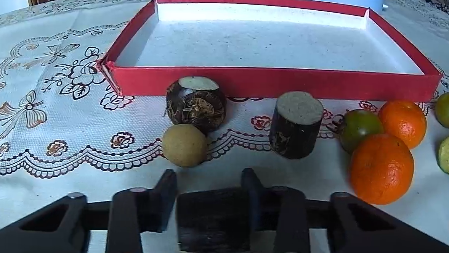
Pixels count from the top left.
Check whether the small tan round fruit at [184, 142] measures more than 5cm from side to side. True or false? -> False
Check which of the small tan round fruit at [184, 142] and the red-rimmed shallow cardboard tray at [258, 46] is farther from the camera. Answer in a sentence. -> The red-rimmed shallow cardboard tray is the more distant one.
